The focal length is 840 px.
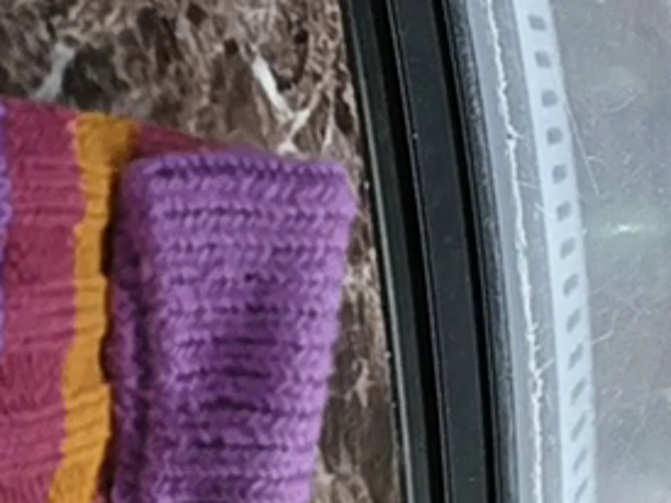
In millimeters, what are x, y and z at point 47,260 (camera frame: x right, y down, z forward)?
(-27, 1, 77)

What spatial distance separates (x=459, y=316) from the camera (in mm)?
181

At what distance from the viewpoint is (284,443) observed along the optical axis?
0.089 m

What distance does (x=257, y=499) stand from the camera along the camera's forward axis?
0.088 m

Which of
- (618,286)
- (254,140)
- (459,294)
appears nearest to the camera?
(254,140)

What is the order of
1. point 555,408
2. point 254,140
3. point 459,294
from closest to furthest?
point 254,140 < point 459,294 < point 555,408

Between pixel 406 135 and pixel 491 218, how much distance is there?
0.043 metres

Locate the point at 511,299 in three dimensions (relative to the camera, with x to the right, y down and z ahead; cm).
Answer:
(4.4, 1.2, 20.5)

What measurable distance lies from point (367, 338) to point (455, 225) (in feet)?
0.145

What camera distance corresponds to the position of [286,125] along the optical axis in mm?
129

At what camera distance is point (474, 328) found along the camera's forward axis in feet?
0.611

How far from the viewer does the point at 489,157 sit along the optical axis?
0.199m

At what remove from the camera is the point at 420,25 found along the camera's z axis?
0.567ft

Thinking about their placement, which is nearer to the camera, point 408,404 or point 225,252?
point 225,252

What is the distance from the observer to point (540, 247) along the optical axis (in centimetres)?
21.9

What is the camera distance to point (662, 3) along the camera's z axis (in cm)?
48.3

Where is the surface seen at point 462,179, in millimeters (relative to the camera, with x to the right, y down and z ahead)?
(29, -16, 187)

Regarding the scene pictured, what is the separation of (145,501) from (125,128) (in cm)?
4.1

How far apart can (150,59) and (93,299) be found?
0.117 feet

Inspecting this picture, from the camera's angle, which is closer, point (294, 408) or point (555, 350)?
point (294, 408)

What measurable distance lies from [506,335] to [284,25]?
105 mm

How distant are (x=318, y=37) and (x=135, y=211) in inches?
2.55

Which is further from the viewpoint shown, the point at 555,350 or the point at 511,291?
the point at 555,350
